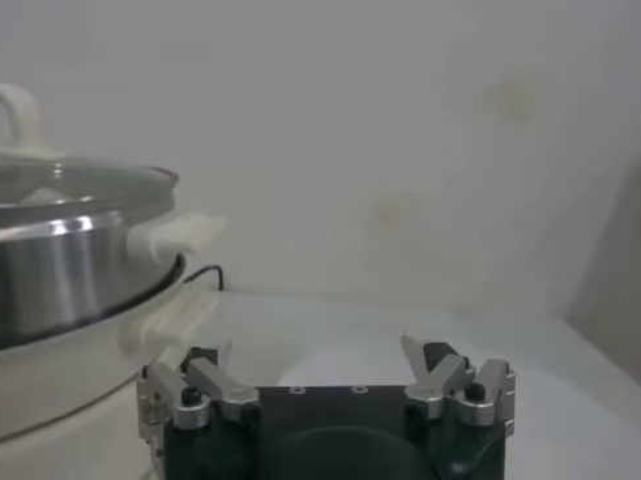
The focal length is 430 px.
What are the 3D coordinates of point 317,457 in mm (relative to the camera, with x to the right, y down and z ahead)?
(-1, 65, 129)

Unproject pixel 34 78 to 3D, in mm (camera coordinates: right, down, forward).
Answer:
(-418, -235, 609)

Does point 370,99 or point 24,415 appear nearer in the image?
point 24,415

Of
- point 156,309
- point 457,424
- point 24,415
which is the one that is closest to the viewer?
point 457,424

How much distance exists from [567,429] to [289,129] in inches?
18.98

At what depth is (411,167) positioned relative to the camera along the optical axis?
63.1 cm

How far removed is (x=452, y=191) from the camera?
25.12 inches

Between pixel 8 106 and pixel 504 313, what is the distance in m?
0.641

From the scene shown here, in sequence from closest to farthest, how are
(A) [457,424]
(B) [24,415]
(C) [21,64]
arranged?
(A) [457,424]
(B) [24,415]
(C) [21,64]

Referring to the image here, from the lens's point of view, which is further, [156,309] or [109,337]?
[156,309]

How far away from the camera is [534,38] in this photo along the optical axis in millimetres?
595

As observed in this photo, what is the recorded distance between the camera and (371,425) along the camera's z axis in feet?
0.480

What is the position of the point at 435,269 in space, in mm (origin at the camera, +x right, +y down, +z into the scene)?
(172, 45, 663)

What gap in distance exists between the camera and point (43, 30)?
0.596 m

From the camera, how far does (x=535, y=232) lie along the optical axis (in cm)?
65.0

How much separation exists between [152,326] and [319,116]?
1.373 feet

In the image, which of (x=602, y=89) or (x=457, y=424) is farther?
(x=602, y=89)

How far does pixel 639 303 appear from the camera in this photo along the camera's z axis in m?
0.670

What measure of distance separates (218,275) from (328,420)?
0.548 metres

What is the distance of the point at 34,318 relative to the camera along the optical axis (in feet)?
0.725

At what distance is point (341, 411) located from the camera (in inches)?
6.07

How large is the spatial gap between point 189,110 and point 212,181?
0.107 m

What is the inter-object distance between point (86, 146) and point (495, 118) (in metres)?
0.594
